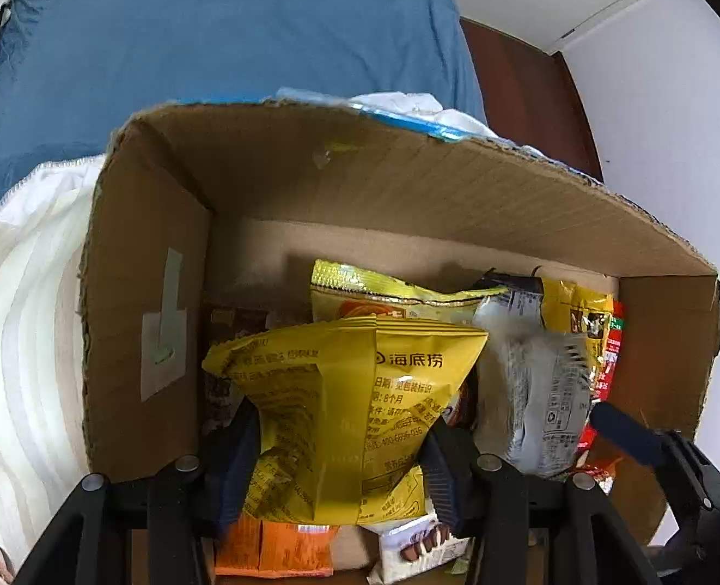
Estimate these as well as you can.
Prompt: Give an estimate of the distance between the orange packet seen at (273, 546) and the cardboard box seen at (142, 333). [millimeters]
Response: Around 135 millimeters.

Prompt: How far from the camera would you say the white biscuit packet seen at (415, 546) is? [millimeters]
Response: The camera is 140 millimeters from the white biscuit packet seen at (415, 546).

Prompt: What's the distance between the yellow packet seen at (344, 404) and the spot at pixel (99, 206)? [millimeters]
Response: That's roughly 84 millimeters.

